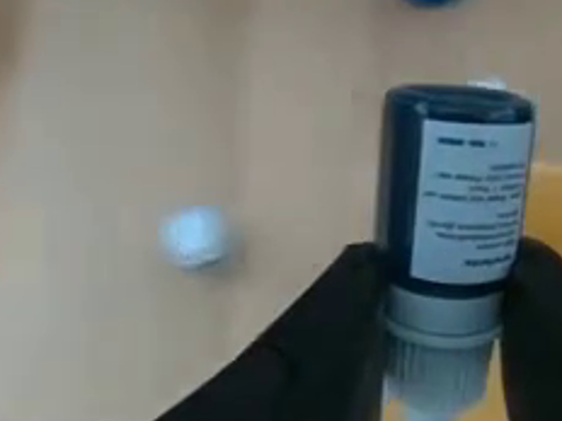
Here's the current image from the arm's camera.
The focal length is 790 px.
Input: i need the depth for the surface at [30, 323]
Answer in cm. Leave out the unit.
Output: 29.3
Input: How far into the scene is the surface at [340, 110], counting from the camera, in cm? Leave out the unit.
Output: 30.1
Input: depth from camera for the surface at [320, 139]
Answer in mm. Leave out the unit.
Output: 299
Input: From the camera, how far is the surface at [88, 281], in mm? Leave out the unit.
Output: 294
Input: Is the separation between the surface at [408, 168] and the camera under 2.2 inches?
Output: no
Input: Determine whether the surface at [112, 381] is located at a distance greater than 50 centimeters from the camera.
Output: no
